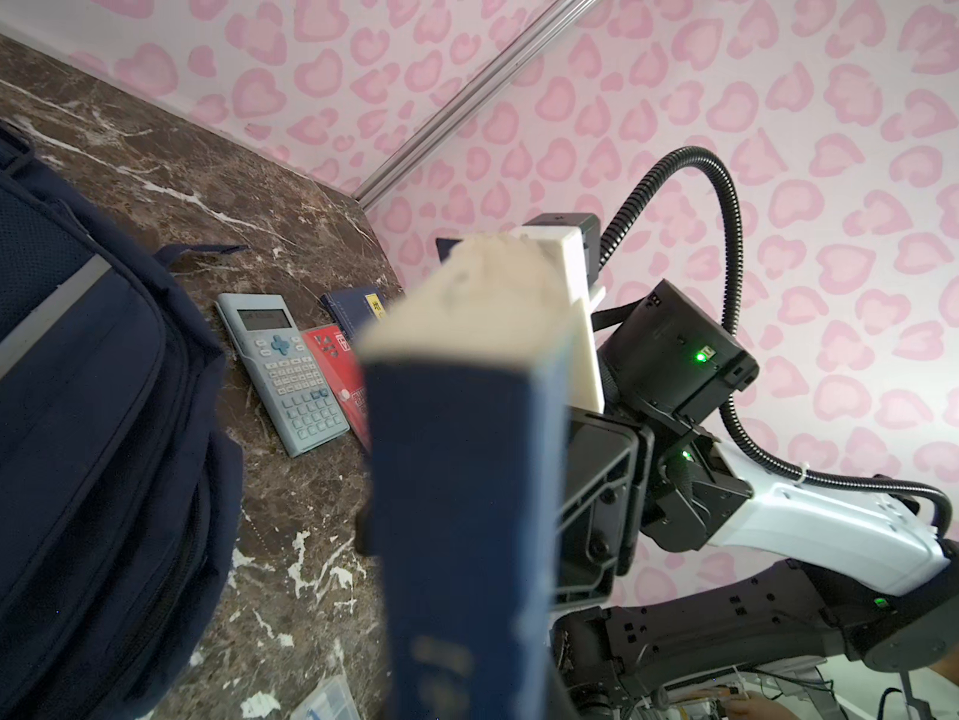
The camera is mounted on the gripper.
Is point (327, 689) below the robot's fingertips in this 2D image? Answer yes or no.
Yes.
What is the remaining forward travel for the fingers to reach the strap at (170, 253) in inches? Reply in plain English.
About 12.2 in, forward only.
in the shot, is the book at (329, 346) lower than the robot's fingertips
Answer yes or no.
No.
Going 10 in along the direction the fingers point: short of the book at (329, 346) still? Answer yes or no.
yes
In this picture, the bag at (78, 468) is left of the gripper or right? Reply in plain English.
Left, that's it.
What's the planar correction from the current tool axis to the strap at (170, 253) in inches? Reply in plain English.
Just 10.7 in to the left and 0.2 in up.
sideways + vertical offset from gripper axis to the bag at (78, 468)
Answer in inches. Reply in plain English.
To center the bag at (78, 468) on the tool axis, the gripper moves 7.6 in to the left and 1.8 in down.
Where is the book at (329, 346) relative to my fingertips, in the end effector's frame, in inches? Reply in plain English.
In the gripper's frame, the offset from the fingertips to the book at (329, 346) is 6.7 in to the left, 4.8 in down and 15.5 in forward.
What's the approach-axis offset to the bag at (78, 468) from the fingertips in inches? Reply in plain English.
3.7 in or so.
